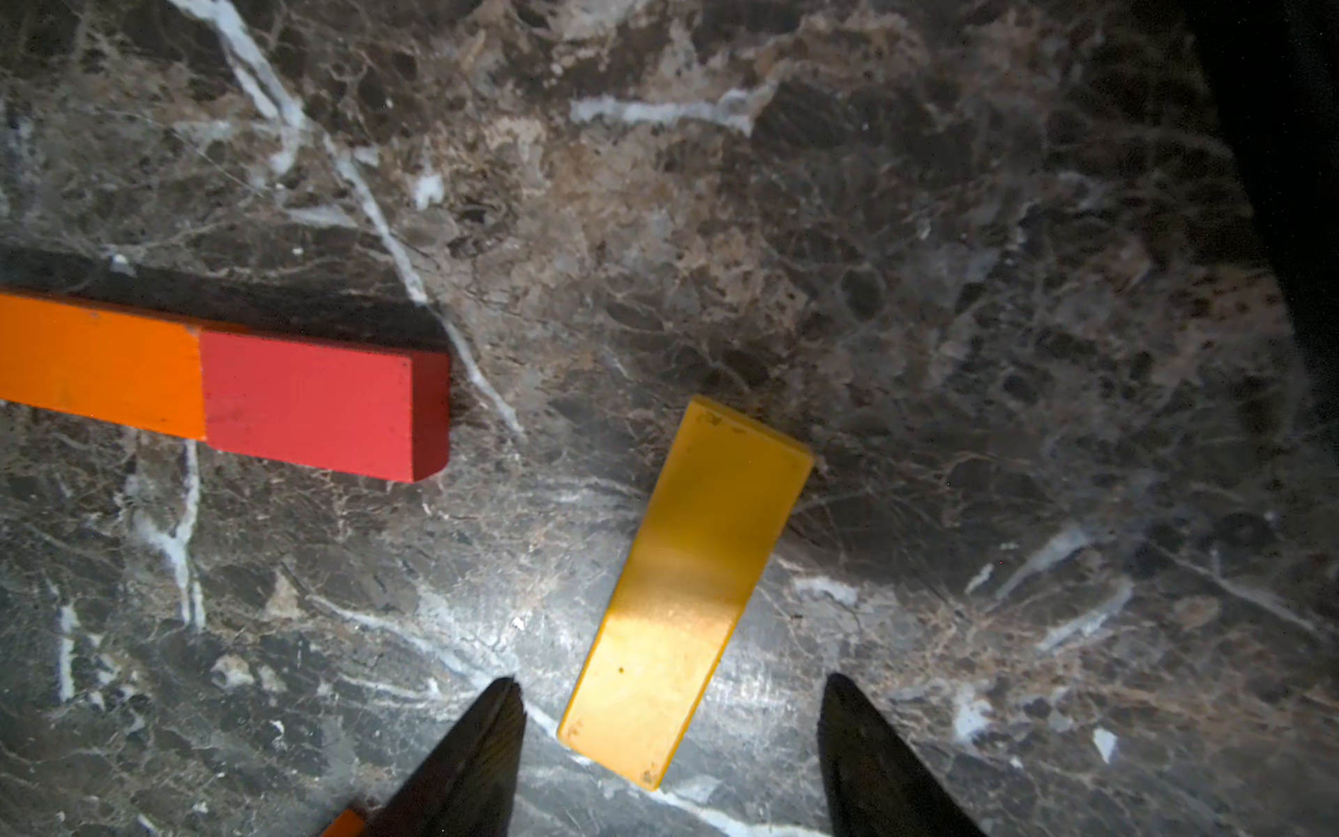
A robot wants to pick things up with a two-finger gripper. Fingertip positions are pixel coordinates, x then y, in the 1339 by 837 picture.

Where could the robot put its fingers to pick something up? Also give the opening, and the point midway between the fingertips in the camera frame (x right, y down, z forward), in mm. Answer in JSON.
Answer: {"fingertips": [[587, 541], [772, 635]], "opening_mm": 52, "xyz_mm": [4, 38, 122]}

